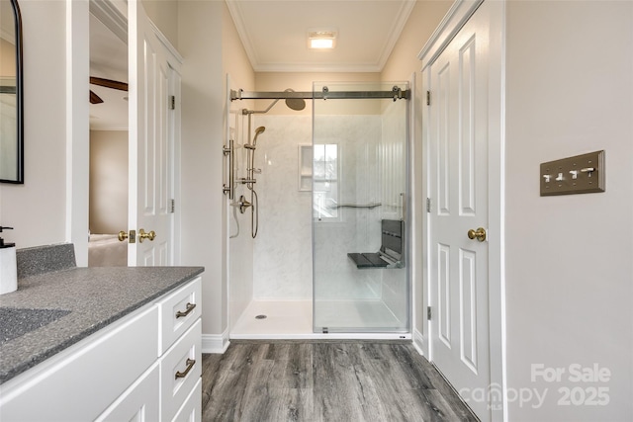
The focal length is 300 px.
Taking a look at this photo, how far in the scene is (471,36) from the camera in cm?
153

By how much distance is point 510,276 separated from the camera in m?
1.23

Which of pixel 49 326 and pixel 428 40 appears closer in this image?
pixel 49 326

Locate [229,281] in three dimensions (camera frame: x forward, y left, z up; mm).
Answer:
(2512, 737, -598)

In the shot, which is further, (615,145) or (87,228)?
(87,228)

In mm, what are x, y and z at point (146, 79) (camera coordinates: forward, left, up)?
(1588, 913, 708)

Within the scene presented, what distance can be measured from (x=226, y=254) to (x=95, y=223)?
9.80ft

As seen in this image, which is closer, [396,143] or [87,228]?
[87,228]

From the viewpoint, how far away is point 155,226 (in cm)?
174

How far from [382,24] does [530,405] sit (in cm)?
299

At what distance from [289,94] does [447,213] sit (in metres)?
1.77

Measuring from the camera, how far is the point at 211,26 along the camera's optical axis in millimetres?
2270

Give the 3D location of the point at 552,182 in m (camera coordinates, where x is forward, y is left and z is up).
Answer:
(0.98, -0.79, 0.10)

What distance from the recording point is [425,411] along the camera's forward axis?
1.59m

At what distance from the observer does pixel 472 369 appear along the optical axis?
1562 mm

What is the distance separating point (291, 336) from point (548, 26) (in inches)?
99.5

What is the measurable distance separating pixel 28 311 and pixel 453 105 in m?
2.05

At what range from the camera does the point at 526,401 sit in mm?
1131

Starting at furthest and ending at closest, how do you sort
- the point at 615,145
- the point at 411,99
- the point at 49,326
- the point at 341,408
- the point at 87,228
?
the point at 411,99
the point at 341,408
the point at 87,228
the point at 615,145
the point at 49,326

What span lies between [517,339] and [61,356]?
146 centimetres

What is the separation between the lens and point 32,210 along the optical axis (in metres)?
1.08

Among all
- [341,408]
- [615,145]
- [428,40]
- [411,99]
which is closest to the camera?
[615,145]

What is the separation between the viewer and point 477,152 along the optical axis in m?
1.50
